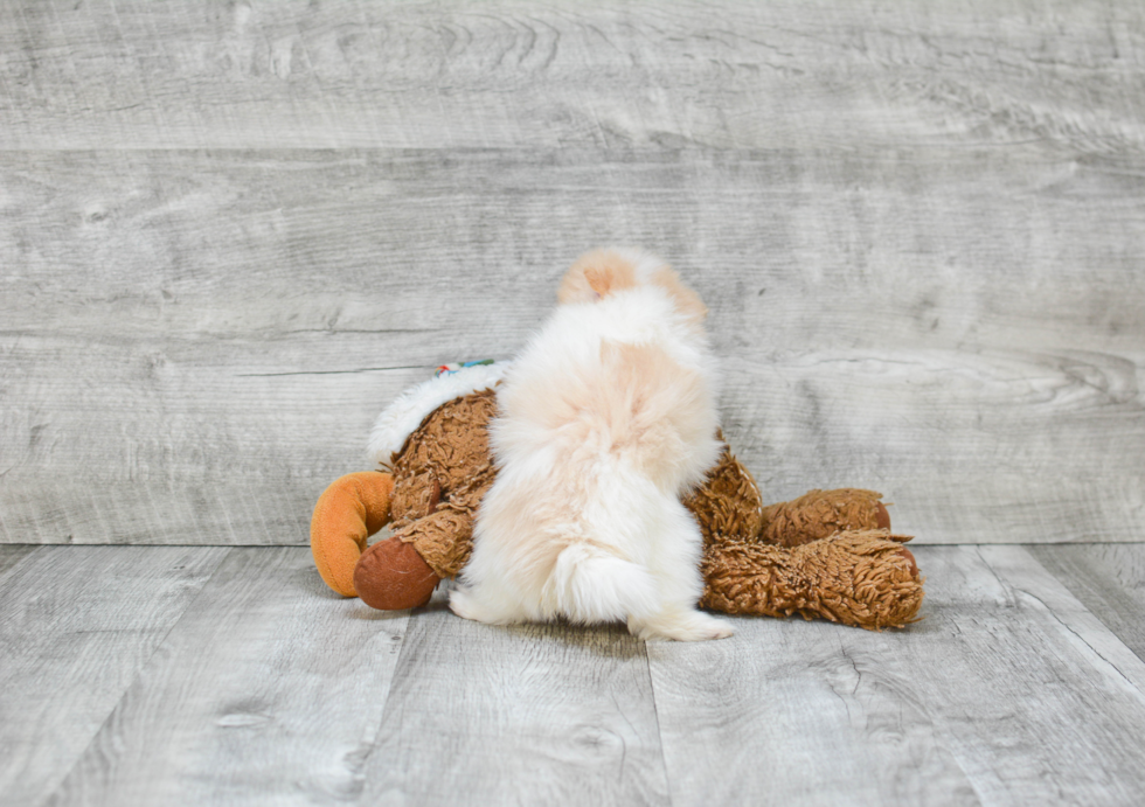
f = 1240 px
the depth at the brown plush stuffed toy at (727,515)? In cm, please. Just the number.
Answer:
73.6
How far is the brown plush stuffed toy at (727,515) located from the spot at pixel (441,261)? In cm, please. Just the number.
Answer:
25.7
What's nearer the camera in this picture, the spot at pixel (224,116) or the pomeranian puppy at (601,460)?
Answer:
pomeranian puppy at (601,460)
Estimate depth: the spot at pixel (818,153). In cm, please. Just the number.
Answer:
82.4
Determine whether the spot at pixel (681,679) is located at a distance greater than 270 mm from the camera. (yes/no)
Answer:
yes
